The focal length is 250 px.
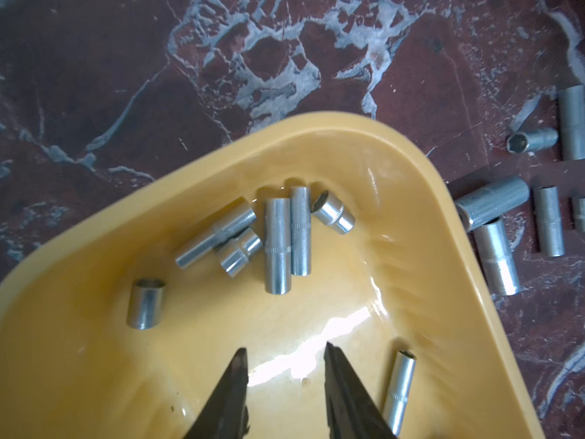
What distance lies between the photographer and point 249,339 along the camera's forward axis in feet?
0.47

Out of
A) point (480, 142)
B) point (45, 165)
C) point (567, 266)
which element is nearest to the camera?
point (45, 165)

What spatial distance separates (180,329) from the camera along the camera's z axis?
0.442 feet

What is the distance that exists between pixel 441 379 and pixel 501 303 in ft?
0.25

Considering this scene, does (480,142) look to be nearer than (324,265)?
No

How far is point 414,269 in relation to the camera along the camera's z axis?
0.13 m

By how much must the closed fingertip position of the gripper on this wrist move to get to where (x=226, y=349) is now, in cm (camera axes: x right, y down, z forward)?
(-3.6, 1.9, 4.5)

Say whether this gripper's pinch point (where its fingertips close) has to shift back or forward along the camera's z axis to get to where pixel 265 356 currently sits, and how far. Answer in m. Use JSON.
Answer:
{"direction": "forward", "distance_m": 0.050}

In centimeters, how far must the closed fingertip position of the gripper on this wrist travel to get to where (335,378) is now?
2.3

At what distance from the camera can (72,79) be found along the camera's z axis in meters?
0.12

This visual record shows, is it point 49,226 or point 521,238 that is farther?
point 521,238

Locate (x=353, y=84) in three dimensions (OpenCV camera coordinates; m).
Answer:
(0.037, -0.077, 0.150)

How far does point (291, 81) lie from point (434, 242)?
0.362 feet

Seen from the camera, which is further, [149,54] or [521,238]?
[521,238]

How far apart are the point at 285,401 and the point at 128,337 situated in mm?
95

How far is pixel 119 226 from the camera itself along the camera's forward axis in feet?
0.24

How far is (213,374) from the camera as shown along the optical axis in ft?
0.46

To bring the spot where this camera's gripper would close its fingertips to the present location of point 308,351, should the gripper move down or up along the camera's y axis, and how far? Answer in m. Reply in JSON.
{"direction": "down", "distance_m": 0.025}

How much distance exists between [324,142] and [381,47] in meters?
0.10

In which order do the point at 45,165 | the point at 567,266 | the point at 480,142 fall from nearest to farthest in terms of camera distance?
1. the point at 45,165
2. the point at 480,142
3. the point at 567,266

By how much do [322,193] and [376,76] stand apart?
7.8 centimetres

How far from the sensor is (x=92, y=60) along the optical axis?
12.3cm

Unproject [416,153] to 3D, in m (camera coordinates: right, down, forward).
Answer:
(0.044, -0.022, 0.087)

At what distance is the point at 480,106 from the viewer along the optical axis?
6.66 inches

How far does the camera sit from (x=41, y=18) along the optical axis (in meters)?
0.12

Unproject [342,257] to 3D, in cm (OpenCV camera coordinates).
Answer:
(3.1, 2.2, 15.2)

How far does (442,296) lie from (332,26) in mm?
151
